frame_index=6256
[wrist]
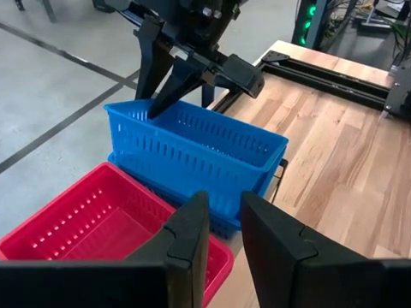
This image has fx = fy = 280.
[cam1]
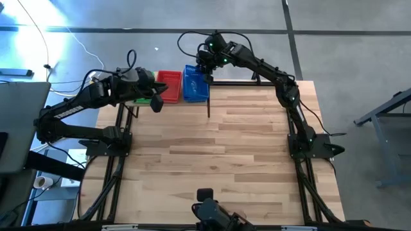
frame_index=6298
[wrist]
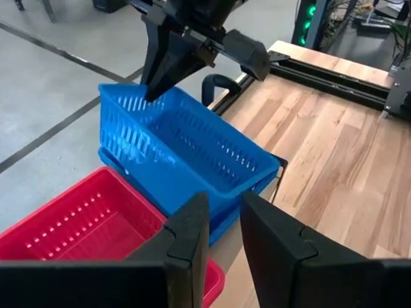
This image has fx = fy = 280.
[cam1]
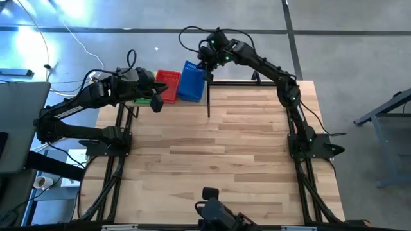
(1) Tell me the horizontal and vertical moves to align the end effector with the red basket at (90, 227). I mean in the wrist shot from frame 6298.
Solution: left 4.9in; down 4.2in
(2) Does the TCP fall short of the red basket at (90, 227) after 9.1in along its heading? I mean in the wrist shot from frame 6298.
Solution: nope
